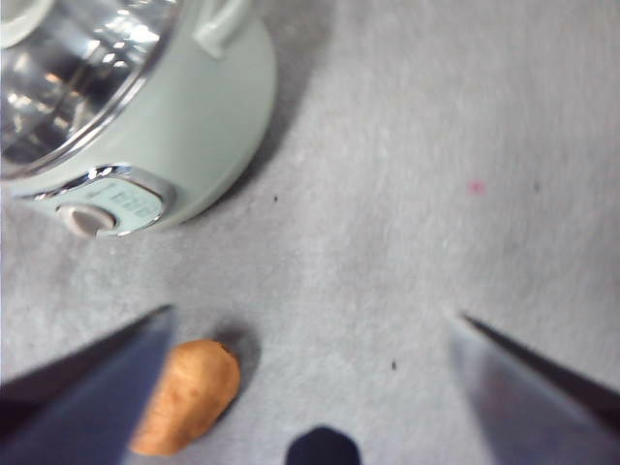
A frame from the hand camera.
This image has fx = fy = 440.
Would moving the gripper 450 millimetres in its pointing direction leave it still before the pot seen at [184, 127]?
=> no
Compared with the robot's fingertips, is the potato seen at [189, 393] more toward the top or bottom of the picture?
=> bottom
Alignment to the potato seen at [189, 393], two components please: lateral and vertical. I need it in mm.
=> 86 left, 136 down
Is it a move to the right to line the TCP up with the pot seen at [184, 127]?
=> no
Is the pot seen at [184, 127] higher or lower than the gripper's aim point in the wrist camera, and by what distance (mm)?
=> 29 up
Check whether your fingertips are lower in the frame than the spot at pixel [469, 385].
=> no
